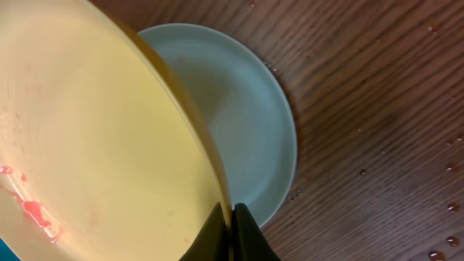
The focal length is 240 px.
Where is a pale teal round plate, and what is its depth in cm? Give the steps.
Pixel: (246, 124)
Endpoints: (190, 24), (285, 198)
Apparent size = sqrt((285 - 190)**2 + (198 - 24)**2) = 198 px
Physical size ~ 15.2 cm
Depth = focal length * physical size / apparent size = 240 * 15.2 / 198 = 18.4 cm
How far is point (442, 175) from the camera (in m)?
0.167
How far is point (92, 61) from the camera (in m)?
0.099
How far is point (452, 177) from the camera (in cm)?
16.6
